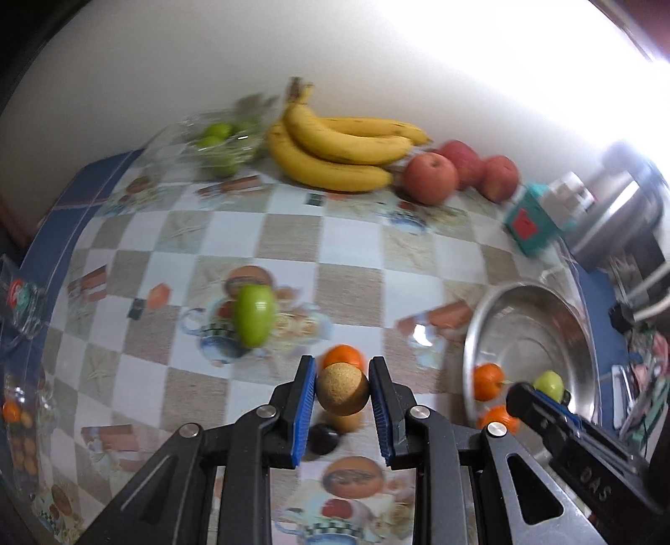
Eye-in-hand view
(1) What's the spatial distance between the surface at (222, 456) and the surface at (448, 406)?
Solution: 20.8 centimeters
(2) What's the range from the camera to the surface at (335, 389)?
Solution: 10.6 centimeters
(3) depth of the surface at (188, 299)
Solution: 22.9 centimeters
